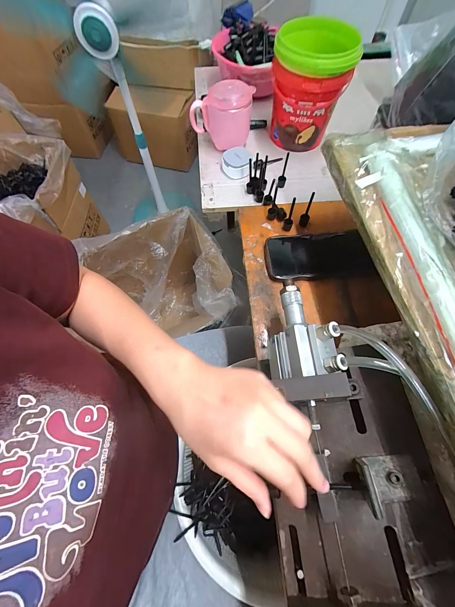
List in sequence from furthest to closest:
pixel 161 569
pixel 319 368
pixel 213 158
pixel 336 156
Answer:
1. pixel 213 158
2. pixel 161 569
3. pixel 336 156
4. pixel 319 368

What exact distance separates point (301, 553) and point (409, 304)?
0.807ft

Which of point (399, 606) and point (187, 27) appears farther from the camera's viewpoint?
point (187, 27)

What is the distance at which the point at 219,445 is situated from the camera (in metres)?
0.175

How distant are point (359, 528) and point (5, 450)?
0.946 feet

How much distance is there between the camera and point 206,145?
1.705 ft

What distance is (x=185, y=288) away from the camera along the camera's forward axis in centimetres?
105.6

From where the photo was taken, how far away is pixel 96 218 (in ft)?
3.888

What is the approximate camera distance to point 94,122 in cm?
134.4

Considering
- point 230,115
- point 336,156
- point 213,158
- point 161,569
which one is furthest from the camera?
point 213,158

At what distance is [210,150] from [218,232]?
2.686 feet

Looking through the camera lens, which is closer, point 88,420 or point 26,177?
point 88,420

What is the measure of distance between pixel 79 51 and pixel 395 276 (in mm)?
1670

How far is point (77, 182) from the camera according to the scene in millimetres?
1061

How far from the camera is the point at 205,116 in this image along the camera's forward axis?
0.478 metres

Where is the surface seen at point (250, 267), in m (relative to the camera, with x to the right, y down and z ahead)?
(0.035, -0.057, 0.399)

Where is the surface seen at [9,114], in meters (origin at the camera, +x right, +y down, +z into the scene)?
(-0.946, -0.821, 1.110)

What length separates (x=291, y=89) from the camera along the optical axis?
0.418 metres

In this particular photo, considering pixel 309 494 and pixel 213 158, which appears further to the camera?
pixel 213 158

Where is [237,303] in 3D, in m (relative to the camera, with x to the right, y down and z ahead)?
(0.028, 0.000, 0.683)

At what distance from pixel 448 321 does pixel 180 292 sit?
3.089ft

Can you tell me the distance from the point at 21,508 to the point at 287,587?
0.233 meters

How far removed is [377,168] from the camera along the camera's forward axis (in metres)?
0.278
